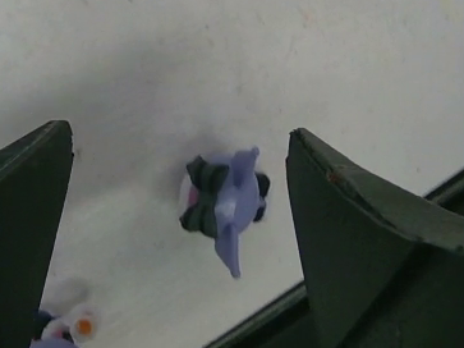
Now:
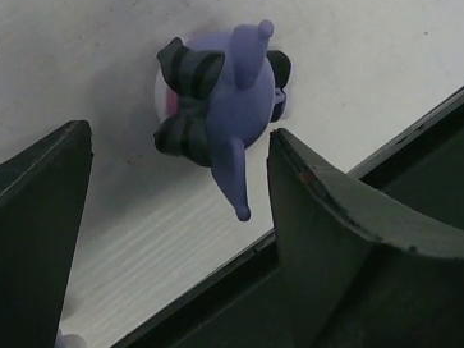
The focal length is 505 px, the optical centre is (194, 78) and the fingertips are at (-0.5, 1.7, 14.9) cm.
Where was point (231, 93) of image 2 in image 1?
[232, 191]
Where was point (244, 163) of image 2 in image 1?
[238, 241]
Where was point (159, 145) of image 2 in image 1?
[183, 224]
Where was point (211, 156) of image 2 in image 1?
[217, 232]
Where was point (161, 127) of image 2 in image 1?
[185, 213]
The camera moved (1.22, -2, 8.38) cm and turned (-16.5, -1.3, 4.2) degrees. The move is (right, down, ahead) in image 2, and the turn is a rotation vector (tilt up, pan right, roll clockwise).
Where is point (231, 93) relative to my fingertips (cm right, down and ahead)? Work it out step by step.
Match in image 1: (232, 191)
Lens distortion: small
Without the rotation = (232, 191) rotated by (16.5, 1.3, -4.2) degrees = (245, 40)
Disparity in y = 40 − 93 = -53 px
Pixels from centre = 40 − 78 = -38 px
Depth = (focal length × move down − pixels from centre × move ahead) ÷ disparity = (505 × (-2) − (-38) × 8.38) ÷ (-53) = (-1010 − (-318.44)) ÷ (-53) = -691.56 ÷ (-53) = 13.0 cm
Right of the camera = (x − centre x) × depth ÷ focal length = (231 − 194) × 13.0 ÷ 505 = 1.0 cm
Down from the camera = (y − centre y) × depth ÷ focal length = (93 − 78) × 13.0 ÷ 505 = 0.4 cm
Offset = (right, down, depth) − fingertips = (1.0, 0.4, 13.0) − (-0.5, 1.7, 14.9) = (1.5, -1.3, -1.9) cm
If I closed now, would that point be between the fingertips? no
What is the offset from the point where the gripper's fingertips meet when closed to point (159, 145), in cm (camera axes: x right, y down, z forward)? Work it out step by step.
Match in image 1: (183, 224)
Lens distortion: small
Without the rotation = (183, 224) rotated by (16.5, 1.3, -4.2) degrees = (200, 75)
Disparity in y = 75 − 145 = -70 px
Pixels from centre = 75 − 78 = -3 px
Depth = (focal length × move down − pixels from centre × move ahead) ÷ disparity = (505 × (-2) − (-3) × 8.38) ÷ (-70) = (-1010 − (-25.14)) ÷ (-70) = -984.86 ÷ (-70) = 14.1 cm
Right of the camera = (x − centre x) × depth ÷ focal length = (159 − 194) × 14.1 ÷ 505 = -1.0 cm
Down from the camera = (y − centre y) × depth ÷ focal length = (145 − 78) × 14.1 ÷ 505 = 1.9 cm
Offset = (right, down, depth) − fingertips = (-1.0, 1.9, 14.1) − (-0.5, 1.7, 14.9) = (-0.5, 0.2, -0.8) cm
If I closed now, would that point be between the fingertips? yes
